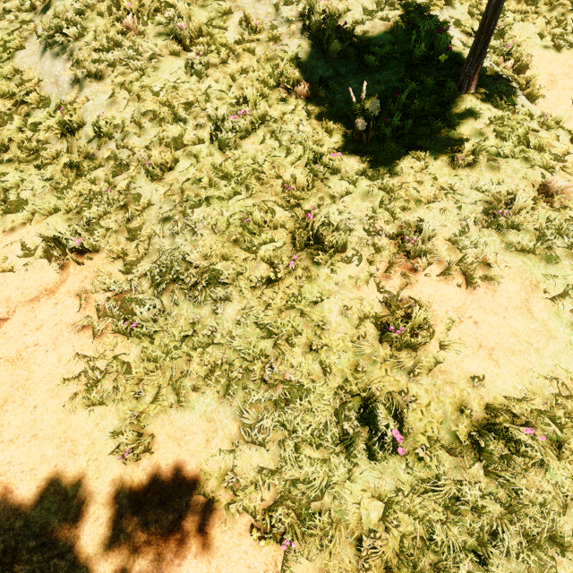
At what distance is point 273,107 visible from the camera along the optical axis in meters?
4.64

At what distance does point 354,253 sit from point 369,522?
110 inches

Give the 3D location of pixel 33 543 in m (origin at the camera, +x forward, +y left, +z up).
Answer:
(2.70, 2.38, -2.42)

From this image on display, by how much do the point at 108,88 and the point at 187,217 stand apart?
2.92m

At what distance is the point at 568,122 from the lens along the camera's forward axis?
5176 millimetres

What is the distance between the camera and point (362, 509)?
8.77 feet

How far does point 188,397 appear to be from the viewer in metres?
3.24

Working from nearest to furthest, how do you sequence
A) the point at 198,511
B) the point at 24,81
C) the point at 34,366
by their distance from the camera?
the point at 198,511 → the point at 34,366 → the point at 24,81

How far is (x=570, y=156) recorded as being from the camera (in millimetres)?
4203

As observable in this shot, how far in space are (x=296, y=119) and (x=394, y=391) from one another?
4201 mm

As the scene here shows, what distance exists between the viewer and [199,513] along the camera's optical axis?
2.85 m

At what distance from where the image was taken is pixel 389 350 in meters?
3.09

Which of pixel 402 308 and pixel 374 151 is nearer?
pixel 402 308

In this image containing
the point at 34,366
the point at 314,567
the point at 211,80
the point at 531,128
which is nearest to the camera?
the point at 314,567

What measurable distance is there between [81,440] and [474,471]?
13.1 ft

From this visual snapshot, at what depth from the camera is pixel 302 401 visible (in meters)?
3.07

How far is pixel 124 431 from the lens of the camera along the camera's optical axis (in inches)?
114

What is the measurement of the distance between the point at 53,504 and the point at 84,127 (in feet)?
16.8

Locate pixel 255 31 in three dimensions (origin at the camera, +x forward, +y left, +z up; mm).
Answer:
(5121, 552, 4553)

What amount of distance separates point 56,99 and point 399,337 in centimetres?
673

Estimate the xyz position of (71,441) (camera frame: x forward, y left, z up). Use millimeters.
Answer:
(3082, 2316, -1671)

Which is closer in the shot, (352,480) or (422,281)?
(352,480)

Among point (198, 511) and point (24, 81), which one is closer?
point (198, 511)
